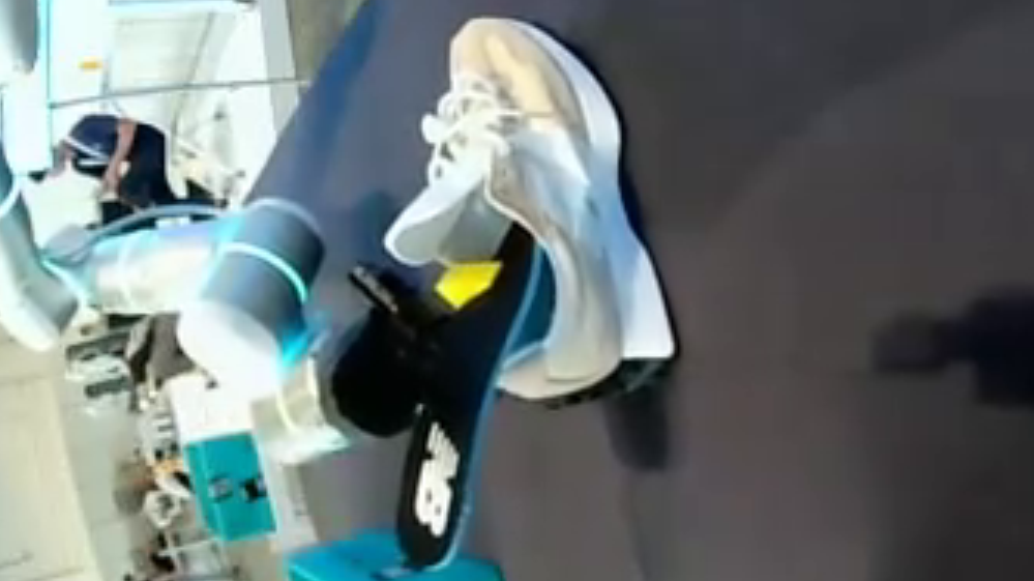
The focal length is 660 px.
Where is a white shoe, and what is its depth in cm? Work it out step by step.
Location: (523, 138)
Edges: (386, 242), (620, 182)
Span in pixels = sqrt((620 - 386)^2 + (242 - 182)^2) = 242 px
Physical span ≈ 15.4 cm
Distance from the camera = focal length * physical span / span in pixels = 660 * 15.4 / 242 = 42.0 cm
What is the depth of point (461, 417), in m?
0.329
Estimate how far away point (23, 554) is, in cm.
556.6
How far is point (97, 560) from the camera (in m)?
6.045
